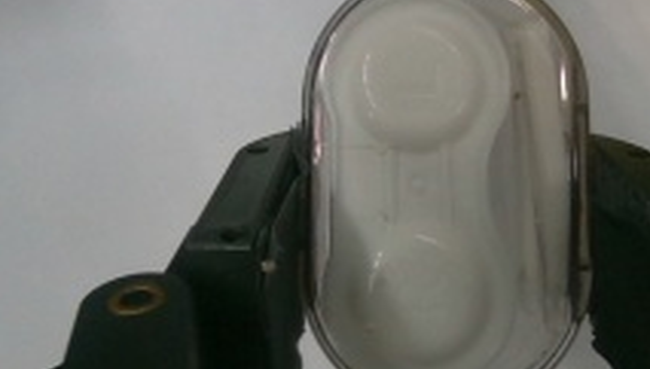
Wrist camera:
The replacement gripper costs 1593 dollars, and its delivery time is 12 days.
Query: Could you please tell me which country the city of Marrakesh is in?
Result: Morocco
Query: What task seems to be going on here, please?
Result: Gripping or handling a clear case
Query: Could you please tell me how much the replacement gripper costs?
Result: 1593 dollars
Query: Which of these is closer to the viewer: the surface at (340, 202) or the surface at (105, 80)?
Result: surface at (340, 202)
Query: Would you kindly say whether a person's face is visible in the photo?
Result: No, none is visible.
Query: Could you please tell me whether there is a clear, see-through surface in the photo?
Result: Yes, there is.
